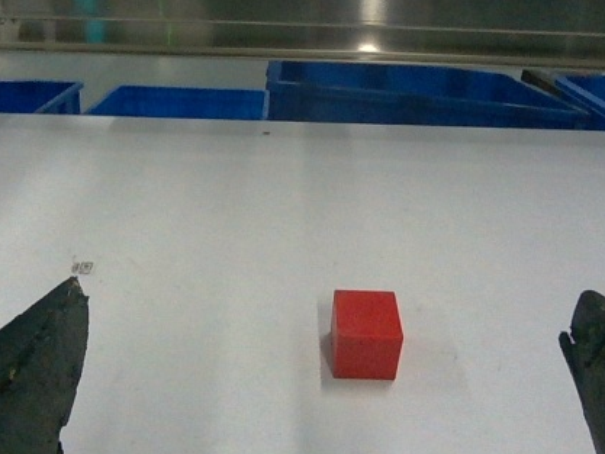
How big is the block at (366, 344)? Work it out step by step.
True size ≈ 4.9 cm
Endpoints: (366, 290), (366, 379)
Apparent size = 379 - 290 = 89 px
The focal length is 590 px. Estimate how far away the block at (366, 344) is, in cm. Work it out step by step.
Distance = focal length * true size / apparent size = 590 * 4.9 / 89 = 32.5 cm
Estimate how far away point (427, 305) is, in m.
0.382
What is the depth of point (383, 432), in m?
0.302
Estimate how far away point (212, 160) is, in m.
0.539
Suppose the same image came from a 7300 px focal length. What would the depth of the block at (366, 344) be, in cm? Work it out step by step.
Distance = focal length * true size / apparent size = 7300 * 4.9 / 89 = 401.9 cm
